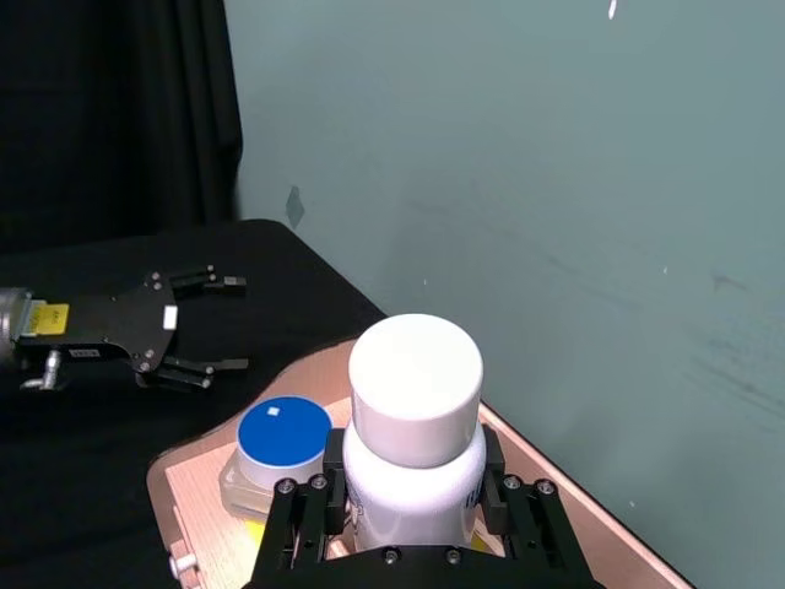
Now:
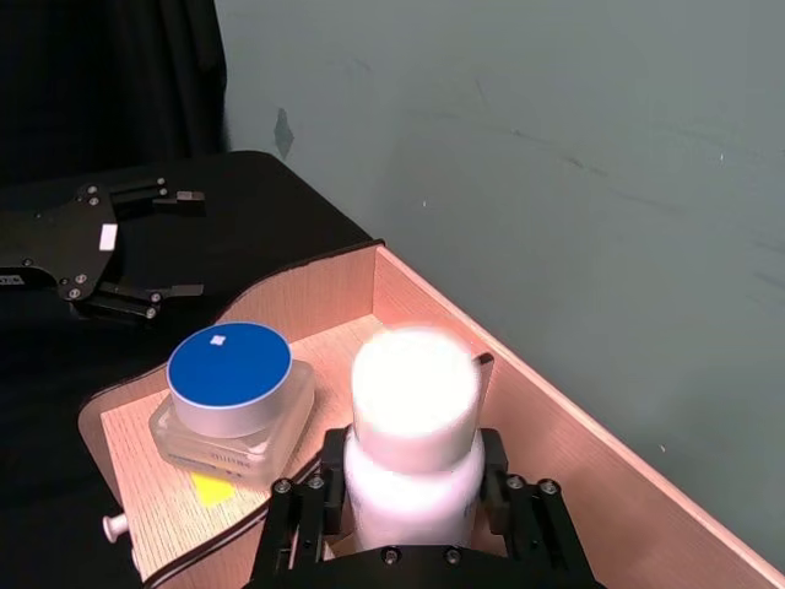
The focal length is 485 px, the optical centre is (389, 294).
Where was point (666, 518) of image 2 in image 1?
[622, 557]
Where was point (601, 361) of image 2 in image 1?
[578, 426]
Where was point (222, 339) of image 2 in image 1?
[276, 410]
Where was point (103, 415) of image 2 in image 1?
[168, 470]
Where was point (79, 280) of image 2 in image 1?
[147, 355]
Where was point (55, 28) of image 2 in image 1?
[95, 110]
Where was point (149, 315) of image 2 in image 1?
[204, 385]
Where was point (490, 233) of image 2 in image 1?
[482, 311]
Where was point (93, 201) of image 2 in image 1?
[157, 286]
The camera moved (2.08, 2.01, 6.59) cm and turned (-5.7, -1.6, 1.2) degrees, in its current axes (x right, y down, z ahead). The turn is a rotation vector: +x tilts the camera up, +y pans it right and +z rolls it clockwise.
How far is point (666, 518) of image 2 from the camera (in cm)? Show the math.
Same point in image 1: (622, 557)
Lens distortion: small
Corrected for the turn = (622, 557) rotated by (5.7, 1.6, -1.2) degrees = (632, 496)
Shift in x = 632 − 666 = -34 px
Pixels from centre = 632 − 389 = 243 px
Depth = (focal length × move right − pixels from centre × move ahead) / shift = (485 × 2.08 − 243 × 6.59) / (-34) = (1008.8 − 1601.37) / (-34) = -592.57 / (-34) = 17.4 cm
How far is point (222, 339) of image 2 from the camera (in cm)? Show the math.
Same point in image 1: (276, 410)
Lens distortion: small
Corrected for the turn = (276, 410) rotated by (5.7, 1.6, -1.2) degrees = (294, 362)
Shift in x = 294 − 222 = 72 px
Pixels from centre = 294 − 389 = -95 px
Depth = (focal length × move right − pixels from centre × move ahead) / shift = (485 × 2.08 − (-95) × 6.59) / 72 = (1008.8 − (-626.05)) / 72 = 1634.85 / 72 = 22.7 cm
